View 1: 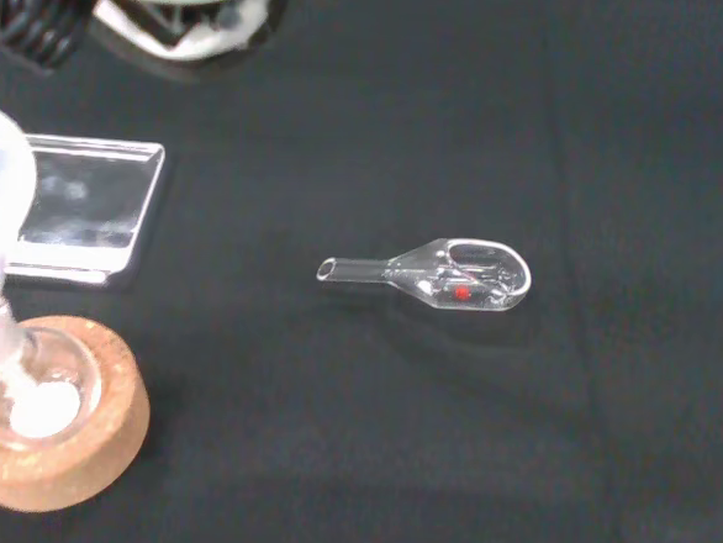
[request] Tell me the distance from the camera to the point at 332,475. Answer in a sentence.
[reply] The point at 332,475 appears at a camera distance of 0.326 m.
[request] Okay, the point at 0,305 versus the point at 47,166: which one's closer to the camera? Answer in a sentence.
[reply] Measured from the camera, the closer of the point at 0,305 and the point at 47,166 is the point at 0,305.
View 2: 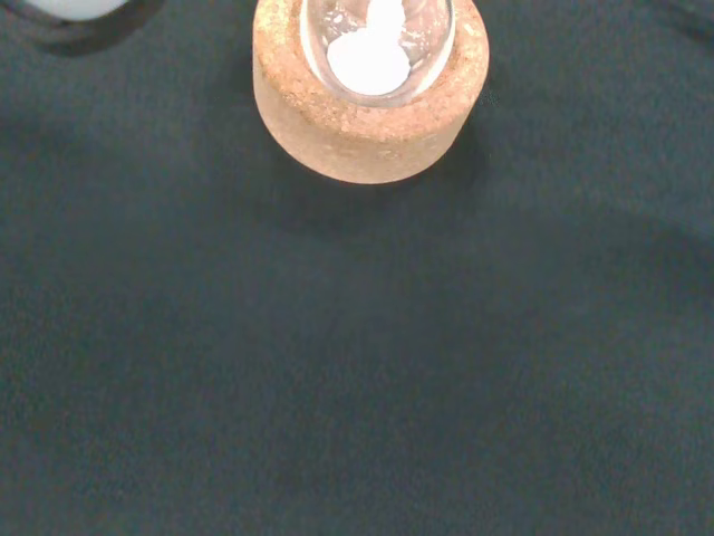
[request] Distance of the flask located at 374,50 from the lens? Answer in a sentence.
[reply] From the lens, the flask located at 374,50 is about 0.221 m away.
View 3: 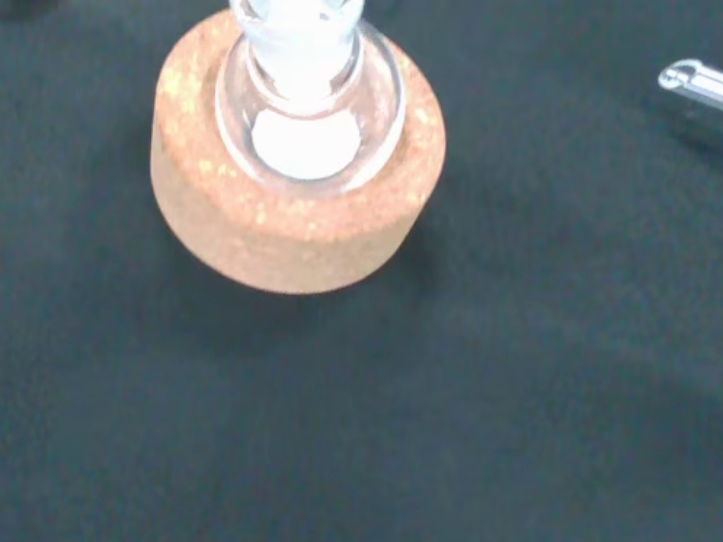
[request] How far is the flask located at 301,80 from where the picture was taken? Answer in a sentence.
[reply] The flask located at 301,80 lies at roughly 0.214 m from the camera.
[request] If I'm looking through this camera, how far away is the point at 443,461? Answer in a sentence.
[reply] The point at 443,461 appears at a camera distance of 0.232 m.
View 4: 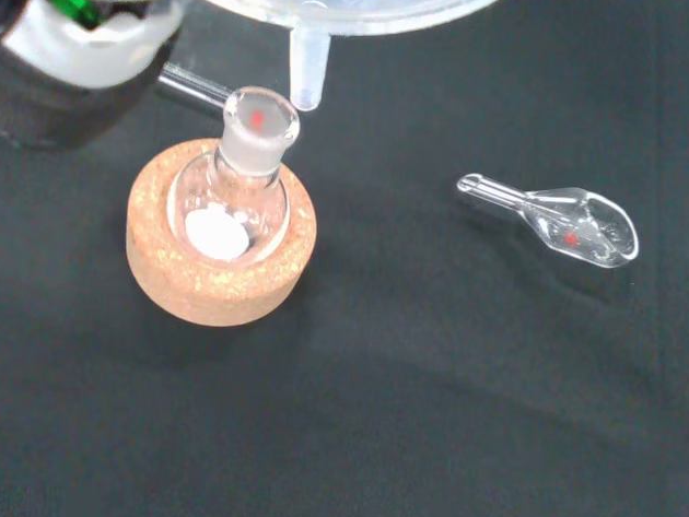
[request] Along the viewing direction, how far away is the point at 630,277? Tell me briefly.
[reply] The point at 630,277 sits 0.381 m from the camera.
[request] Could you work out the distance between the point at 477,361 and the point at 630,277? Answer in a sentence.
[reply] The distance of the point at 477,361 from the point at 630,277 is about 0.120 m.
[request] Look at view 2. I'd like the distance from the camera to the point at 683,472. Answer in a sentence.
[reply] In camera coordinates, the point at 683,472 has a depth of 0.222 m.
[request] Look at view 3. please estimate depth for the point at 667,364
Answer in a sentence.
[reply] The distance between the lens and the point at 667,364 is 0.265 m.
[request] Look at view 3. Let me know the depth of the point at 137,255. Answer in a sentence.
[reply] The distance between the lens and the point at 137,255 is 0.236 m.
